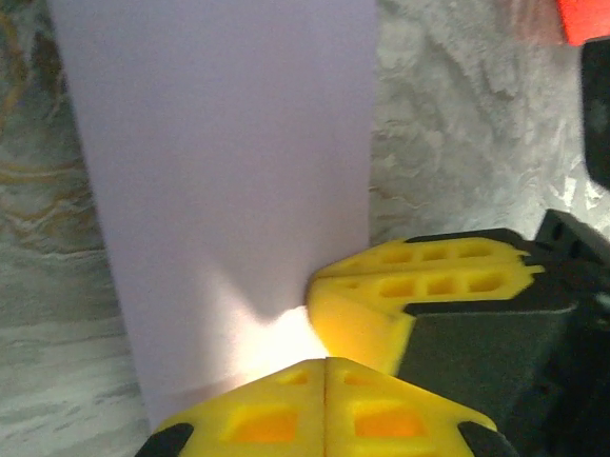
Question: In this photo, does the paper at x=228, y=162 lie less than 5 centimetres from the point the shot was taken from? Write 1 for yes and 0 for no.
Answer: 0

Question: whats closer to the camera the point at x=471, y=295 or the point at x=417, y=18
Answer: The point at x=471, y=295

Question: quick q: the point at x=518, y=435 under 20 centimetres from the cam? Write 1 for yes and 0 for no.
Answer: 1

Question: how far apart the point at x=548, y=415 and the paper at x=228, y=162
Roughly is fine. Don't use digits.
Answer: Eleven centimetres

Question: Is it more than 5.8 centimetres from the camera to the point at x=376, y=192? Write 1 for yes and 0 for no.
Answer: 1

